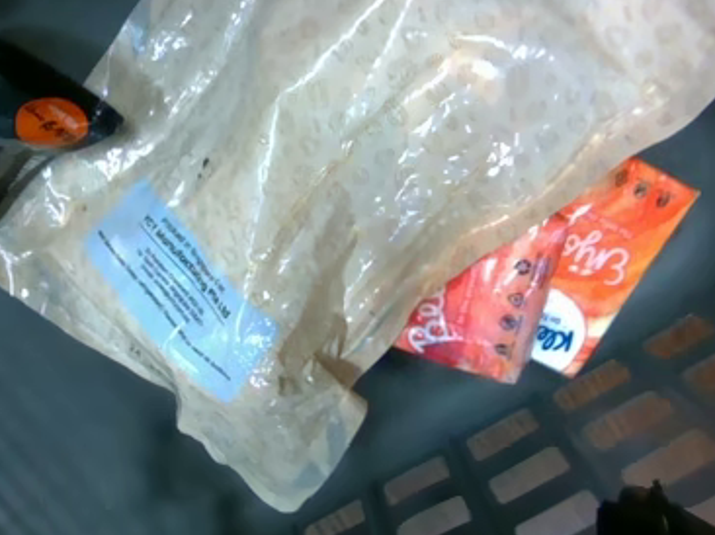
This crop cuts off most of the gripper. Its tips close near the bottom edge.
| the white pouch L/R of the fingertips | right |
| remaining TCP advance to the white pouch | 11.2cm |
| the white pouch offset above or below gripper aim (wrist camera) | 4.4cm up |
